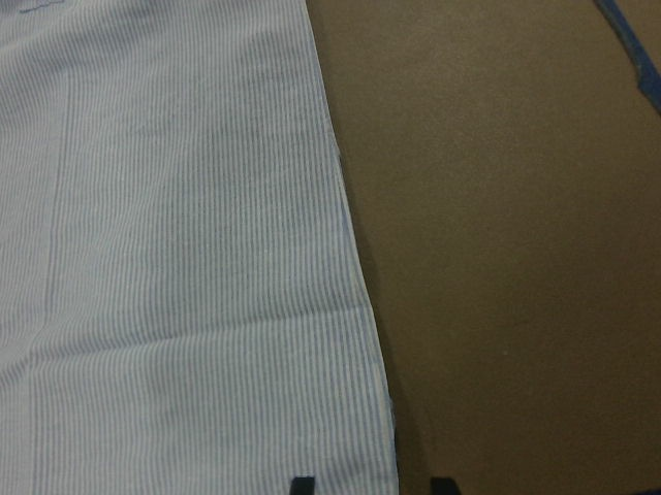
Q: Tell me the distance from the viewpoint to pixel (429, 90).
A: 214 mm
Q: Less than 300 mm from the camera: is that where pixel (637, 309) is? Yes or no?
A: yes
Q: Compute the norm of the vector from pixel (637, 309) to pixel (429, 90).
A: 122 mm
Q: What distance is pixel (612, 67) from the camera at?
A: 194 mm
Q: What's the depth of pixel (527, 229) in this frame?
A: 182 mm
